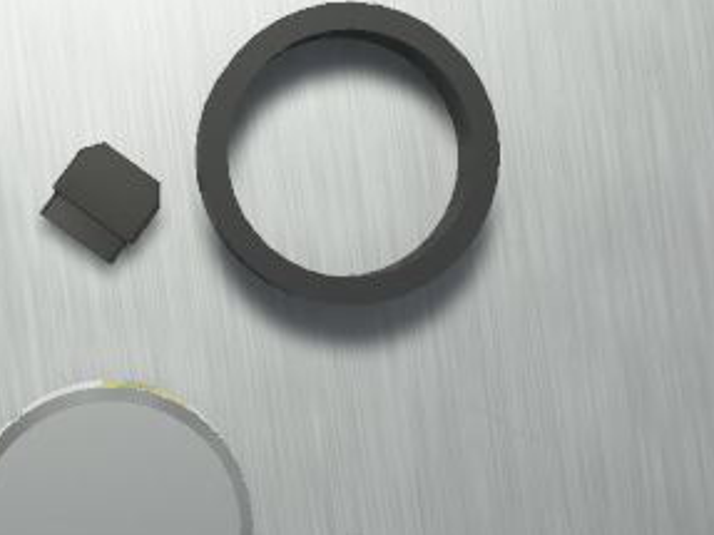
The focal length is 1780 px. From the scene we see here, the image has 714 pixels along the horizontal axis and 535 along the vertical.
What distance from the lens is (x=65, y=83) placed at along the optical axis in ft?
1.81

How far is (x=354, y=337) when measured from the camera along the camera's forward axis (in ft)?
1.86

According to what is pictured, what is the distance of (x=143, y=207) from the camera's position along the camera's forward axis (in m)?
0.55

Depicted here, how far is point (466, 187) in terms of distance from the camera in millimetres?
551

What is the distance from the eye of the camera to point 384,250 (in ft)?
1.86
